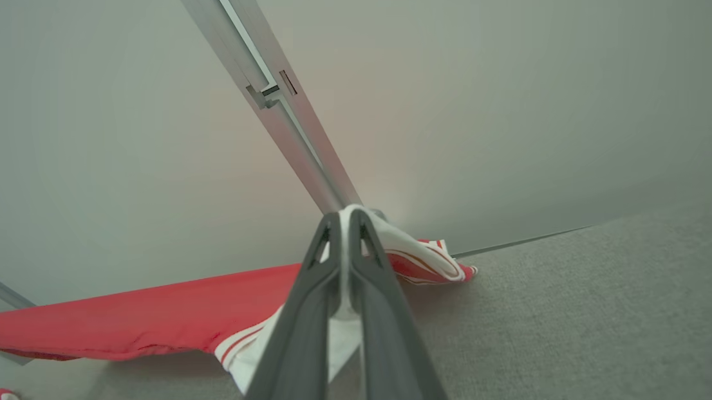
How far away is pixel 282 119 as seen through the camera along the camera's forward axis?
448mm

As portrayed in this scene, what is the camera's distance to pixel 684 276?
0.207 meters

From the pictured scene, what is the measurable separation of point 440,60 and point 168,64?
1.159 feet

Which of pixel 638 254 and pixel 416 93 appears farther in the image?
pixel 416 93

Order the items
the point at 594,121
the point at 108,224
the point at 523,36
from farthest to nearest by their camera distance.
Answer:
the point at 108,224, the point at 594,121, the point at 523,36

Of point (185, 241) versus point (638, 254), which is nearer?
point (638, 254)

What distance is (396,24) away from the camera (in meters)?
0.365

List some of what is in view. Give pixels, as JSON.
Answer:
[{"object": "garment", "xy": [134, 319]}]

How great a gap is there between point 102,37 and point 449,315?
0.520 meters

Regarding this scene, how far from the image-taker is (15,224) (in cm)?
62.6

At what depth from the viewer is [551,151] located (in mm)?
452

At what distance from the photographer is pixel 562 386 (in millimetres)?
181

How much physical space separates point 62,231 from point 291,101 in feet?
2.014

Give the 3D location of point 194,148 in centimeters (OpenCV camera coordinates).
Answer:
(-25.5, -8.0, 48.1)

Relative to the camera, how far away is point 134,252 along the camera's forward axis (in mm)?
646

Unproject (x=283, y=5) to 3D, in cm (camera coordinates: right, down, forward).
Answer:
(-8.4, -22.7, 35.8)

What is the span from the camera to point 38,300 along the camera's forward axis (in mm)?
818

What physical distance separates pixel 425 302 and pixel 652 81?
392 mm
